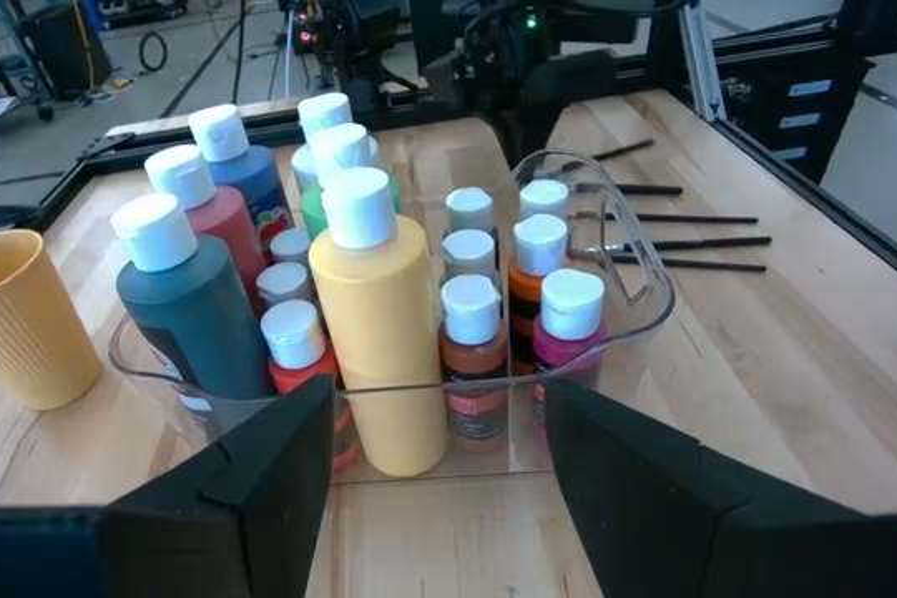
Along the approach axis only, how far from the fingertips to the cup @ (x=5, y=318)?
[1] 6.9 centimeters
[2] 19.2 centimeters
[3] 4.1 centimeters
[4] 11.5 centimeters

[2] 19.2 centimeters

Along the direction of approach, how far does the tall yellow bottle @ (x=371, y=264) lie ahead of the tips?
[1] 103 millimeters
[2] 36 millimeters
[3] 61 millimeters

[1] 103 millimeters

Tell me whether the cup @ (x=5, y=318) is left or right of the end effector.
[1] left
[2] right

[1] left

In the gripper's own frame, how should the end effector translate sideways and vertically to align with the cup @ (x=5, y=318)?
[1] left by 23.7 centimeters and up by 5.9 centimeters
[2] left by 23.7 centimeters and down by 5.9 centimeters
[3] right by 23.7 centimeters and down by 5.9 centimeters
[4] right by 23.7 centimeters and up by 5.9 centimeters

[2] left by 23.7 centimeters and down by 5.9 centimeters

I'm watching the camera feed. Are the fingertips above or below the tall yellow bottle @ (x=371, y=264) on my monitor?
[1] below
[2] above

[1] below

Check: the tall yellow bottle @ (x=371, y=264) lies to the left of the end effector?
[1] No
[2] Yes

[2] Yes

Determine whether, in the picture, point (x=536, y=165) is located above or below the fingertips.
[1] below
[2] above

[2] above

